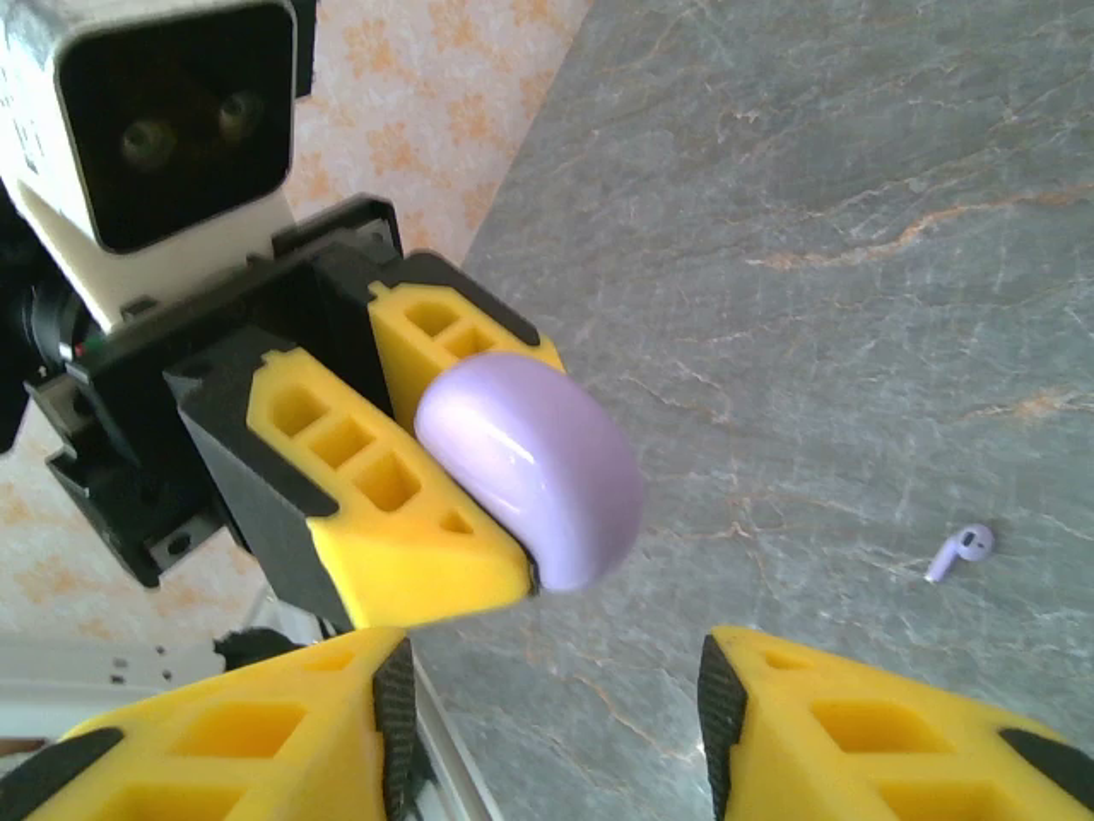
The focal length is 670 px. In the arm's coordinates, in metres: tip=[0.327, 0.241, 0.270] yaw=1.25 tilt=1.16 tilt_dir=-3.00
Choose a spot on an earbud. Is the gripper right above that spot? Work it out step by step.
Earbud: at (975, 543)
Where the gripper would land: (1047, 727)
Error right in the picture ≈ -0.002 m
Error up in the picture ≈ 0.068 m
Picture right, in the arm's axes = (cos(yaw), sin(yaw)) = (cos(1.25), sin(1.25)) = (0.315, 0.949)
Picture up, in the arm's axes = (-sin(yaw), cos(yaw)) = (-0.949, 0.315)
Move = error right * picture right + error up * picture up = -0.002 * (0.315, 0.949) + 0.068 * (-0.949, 0.315) = (-0.065, 0.020) m
Target = tip + move = (0.327, 0.241) + (-0.065, 0.020) = (0.262, 0.261) m
Distance to move = sqrt((-0.065)^2 + 0.020^2) = 0.068 m
Lined up (within 0.02 m)? 0.068 >= 0.02, so no
